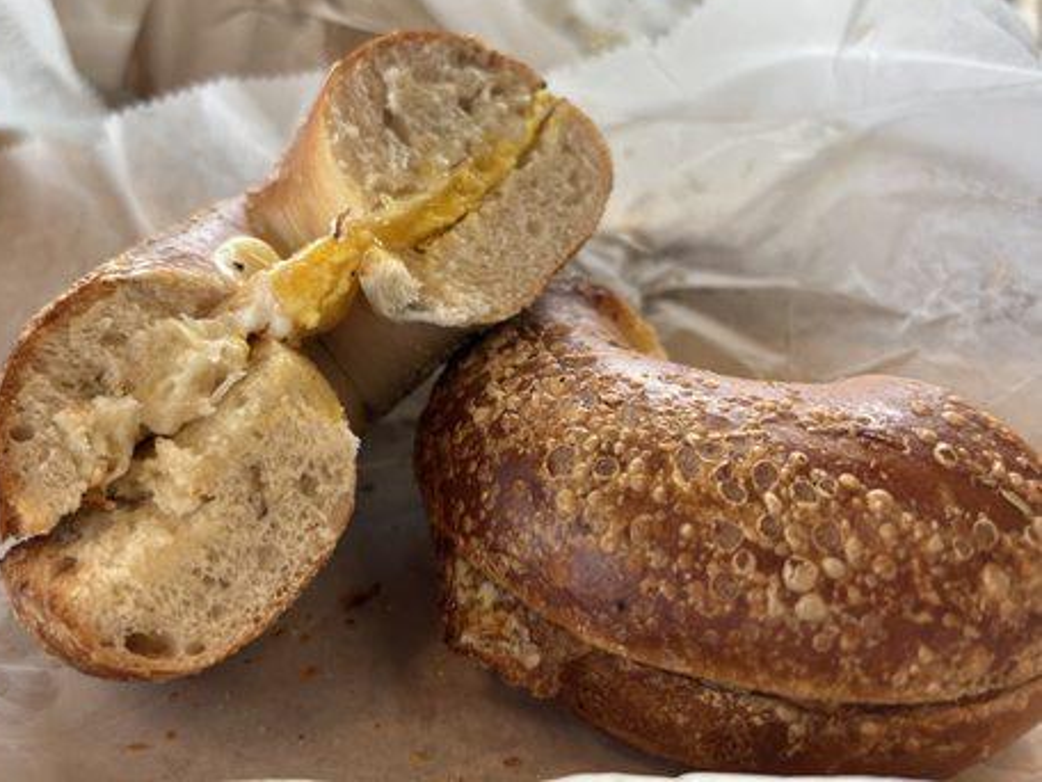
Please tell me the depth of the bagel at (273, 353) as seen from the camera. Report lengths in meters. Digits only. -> 0.303
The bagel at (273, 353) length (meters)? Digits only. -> 0.105
